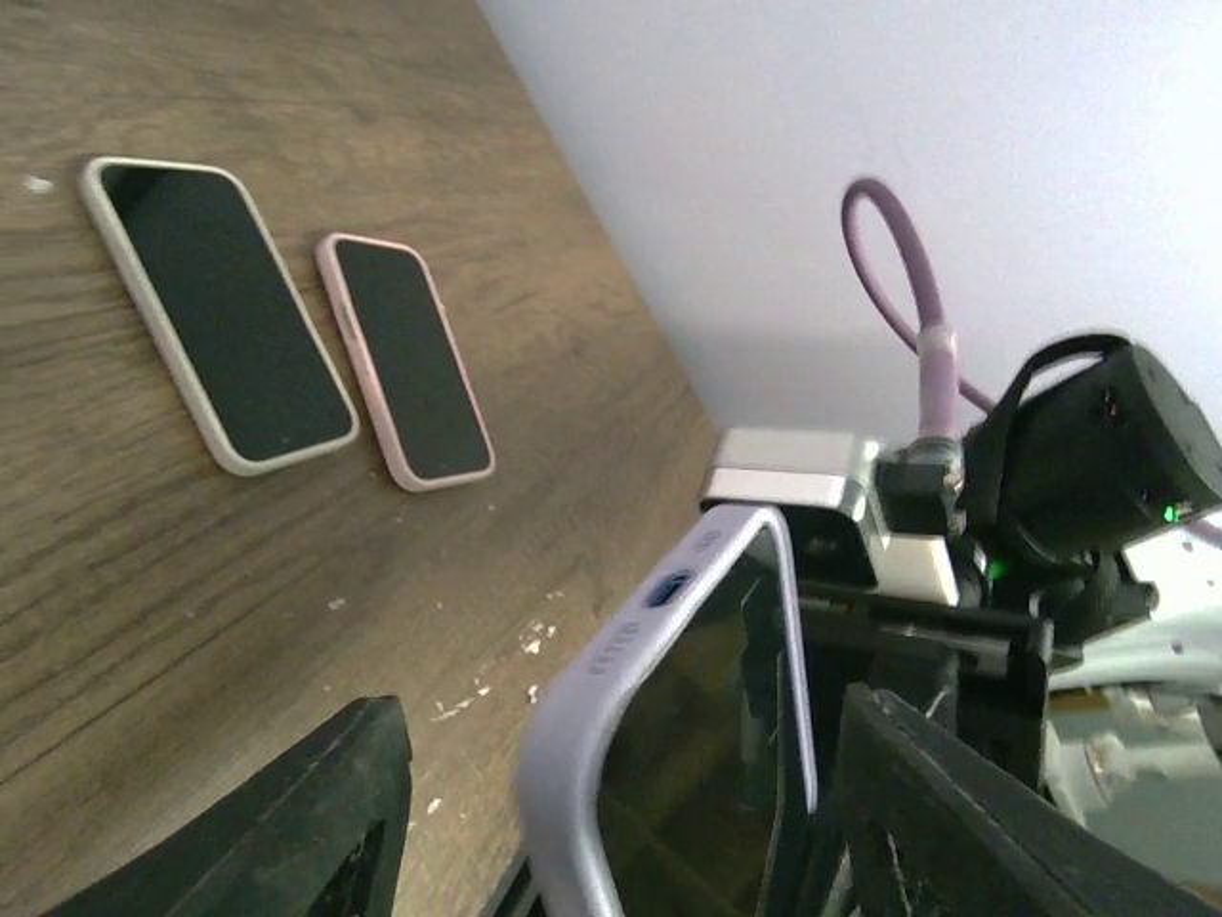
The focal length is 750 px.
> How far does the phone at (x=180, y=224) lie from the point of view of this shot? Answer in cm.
33.8 cm
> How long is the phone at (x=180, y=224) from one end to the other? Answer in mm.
153 mm
